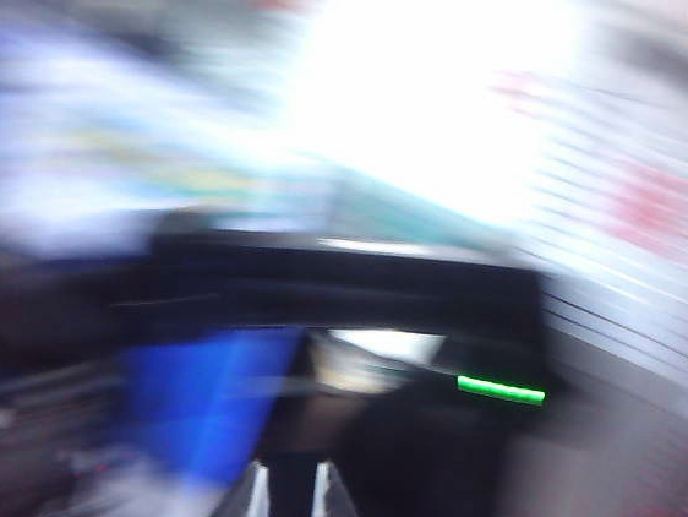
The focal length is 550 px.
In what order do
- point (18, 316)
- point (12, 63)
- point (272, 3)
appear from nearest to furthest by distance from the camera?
point (18, 316) → point (12, 63) → point (272, 3)

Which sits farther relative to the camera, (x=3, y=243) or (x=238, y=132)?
(x=238, y=132)

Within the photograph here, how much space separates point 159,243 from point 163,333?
0.046 m

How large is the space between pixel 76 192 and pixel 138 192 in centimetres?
6.1

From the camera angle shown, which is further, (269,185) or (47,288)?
(269,185)

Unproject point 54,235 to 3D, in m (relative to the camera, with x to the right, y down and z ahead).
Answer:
(-0.300, -0.024, 0.580)

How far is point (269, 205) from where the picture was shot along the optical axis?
606 mm

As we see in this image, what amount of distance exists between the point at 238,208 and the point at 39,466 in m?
0.385

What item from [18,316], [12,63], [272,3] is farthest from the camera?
[272,3]

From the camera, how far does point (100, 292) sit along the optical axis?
0.893 feet

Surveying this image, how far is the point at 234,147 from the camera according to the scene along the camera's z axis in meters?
0.586

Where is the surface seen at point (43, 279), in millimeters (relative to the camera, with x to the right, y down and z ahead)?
(-140, 10, 261)

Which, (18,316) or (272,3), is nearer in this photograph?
(18,316)

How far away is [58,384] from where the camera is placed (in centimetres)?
26.1

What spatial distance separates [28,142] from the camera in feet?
1.816

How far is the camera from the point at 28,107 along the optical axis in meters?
0.545

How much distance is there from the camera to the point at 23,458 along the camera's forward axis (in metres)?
0.240

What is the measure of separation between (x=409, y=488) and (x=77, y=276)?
293 millimetres

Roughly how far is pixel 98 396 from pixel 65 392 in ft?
0.053

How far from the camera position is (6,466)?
0.769 feet

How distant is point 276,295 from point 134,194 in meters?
0.333

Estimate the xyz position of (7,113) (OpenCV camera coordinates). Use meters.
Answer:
(-0.328, -0.142, 0.544)

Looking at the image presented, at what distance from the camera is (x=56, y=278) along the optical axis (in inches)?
10.41
